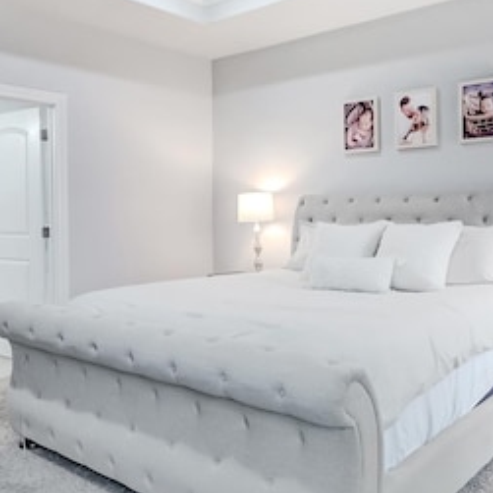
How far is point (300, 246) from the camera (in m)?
4.270
